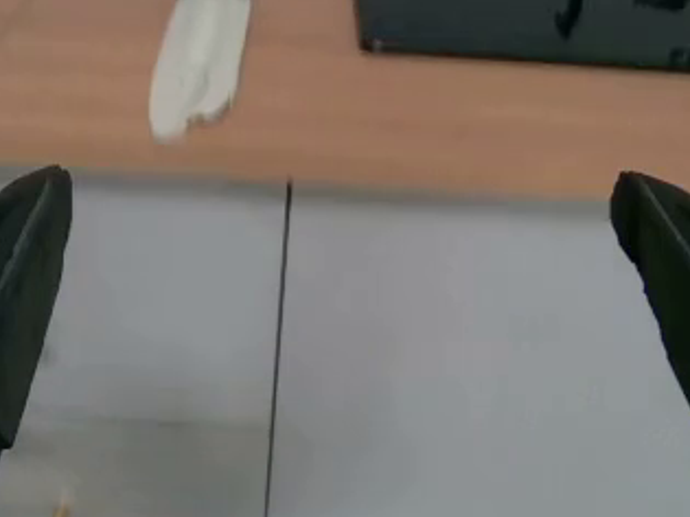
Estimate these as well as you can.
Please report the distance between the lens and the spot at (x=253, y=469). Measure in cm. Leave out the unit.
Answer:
47
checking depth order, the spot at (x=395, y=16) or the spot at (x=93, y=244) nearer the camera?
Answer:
spot at (x=93, y=244)
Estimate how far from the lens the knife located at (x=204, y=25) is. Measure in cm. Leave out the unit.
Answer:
34
